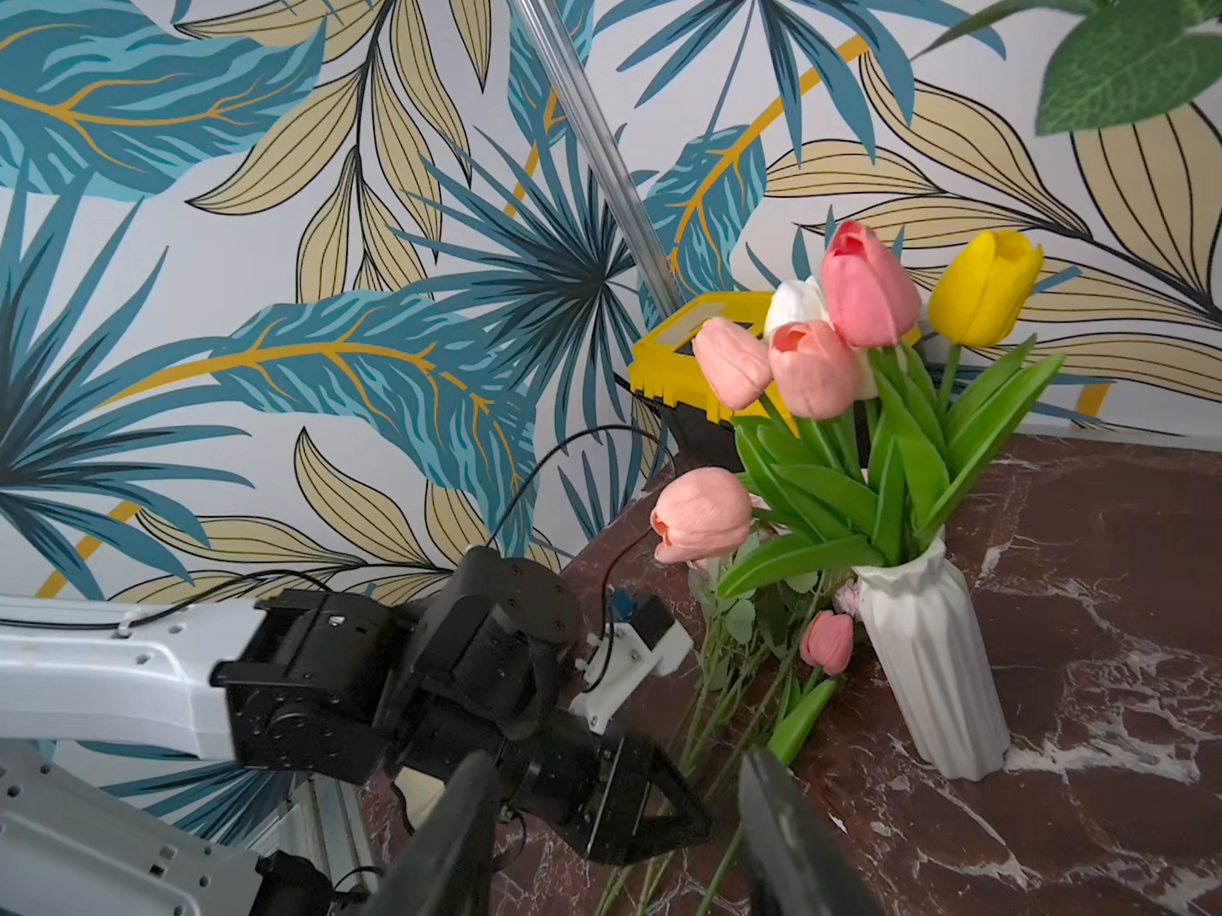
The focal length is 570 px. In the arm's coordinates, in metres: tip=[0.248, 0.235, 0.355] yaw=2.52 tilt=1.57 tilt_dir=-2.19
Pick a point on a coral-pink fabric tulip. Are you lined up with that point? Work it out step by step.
Coral-pink fabric tulip: at (872, 296)
Where the gripper would land if lowered vertically: below the image
Error right in the image ≈ 0.104 m
Error up in the image ≈ 0.156 m
Image right, in the arm's axes = (cos(yaw), sin(yaw)) = (cos(2.52), sin(2.52)) = (-0.813, 0.582)
Image up, in the arm's axes = (-sin(yaw), cos(yaw)) = (-0.582, -0.813)
Move = error right · image right + error up · image up = 0.104 · (-0.813, 0.582) + 0.156 · (-0.582, -0.813) = (-0.175, -0.066) m
Target = tip + move = (0.248, 0.235) + (-0.175, -0.066) = (0.073, 0.169) m
Distance to move = √((-0.175)² + (-0.066)²) = 0.187 m
Lined up (within 0.02 m)? 0.187 ≥ 0.02, so no
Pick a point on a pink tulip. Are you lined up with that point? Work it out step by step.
Pink tulip: at (732, 355)
Where the gripper would land if lowered vertically: below the image
Error right in the image ≈ 0.051 m
Error up in the image ≈ 0.200 m
Image right, in the arm's axes = (cos(yaw), sin(yaw)) = (cos(2.52), sin(2.52)) = (-0.813, 0.582)
Image up, in the arm's axes = (-sin(yaw), cos(yaw)) = (-0.582, -0.813)
Move = error right · image right + error up · image up = 0.051 · (-0.813, 0.582) + 0.200 · (-0.582, -0.813) = (-0.158, -0.133) m
Target = tip + move = (0.248, 0.235) + (-0.158, -0.133) = (0.090, 0.102) m
Distance to move = √((-0.158)² + (-0.133)²) = 0.207 m
Lined up (within 0.02 m)? 0.207 ≥ 0.02, so no
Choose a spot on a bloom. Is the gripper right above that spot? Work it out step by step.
Bloom: at (827, 640)
Where the gripper would land if lowered vertically: below the image
Error right in the image ≈ 0.043 m
Error up in the image ≈ 0.270 m
Image right, in the arm's axes = (cos(yaw), sin(yaw)) = (cos(2.52), sin(2.52)) = (-0.813, 0.582)
Image up, in the arm's axes = (-sin(yaw), cos(yaw)) = (-0.582, -0.813)
Move = error right · image right + error up · image up = 0.043 · (-0.813, 0.582) + 0.270 · (-0.582, -0.813) = (-0.192, -0.194) m
Target = tip + move = (0.248, 0.235) + (-0.192, -0.194) = (0.056, 0.041) m
Distance to move = √((-0.192)² + (-0.194)²) = 0.273 m
Lined up (within 0.02 m)? 0.273 ≥ 0.02, so no
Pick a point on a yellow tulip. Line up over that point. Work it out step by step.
Yellow tulip: at (990, 279)
Where the gripper would land if lowered vertically: below the image
Error right in the image ≈ 0.153 m
Error up in the image ≈ 0.172 m
Image right, in the arm's axes = (cos(yaw), sin(yaw)) = (cos(2.52), sin(2.52)) = (-0.813, 0.582)
Image up, in the arm's axes = (-sin(yaw), cos(yaw)) = (-0.582, -0.813)
Move = error right · image right + error up · image up = 0.153 · (-0.813, 0.582) + 0.172 · (-0.582, -0.813) = (-0.224, -0.051) m
Target = tip + move = (0.248, 0.235) + (-0.224, -0.051) = (0.024, 0.184) m
Distance to move = √((-0.224)² + (-0.051)²) = 0.230 m
Lined up to begin with (within 0.02 m)? 0.230 ≥ 0.02, so no
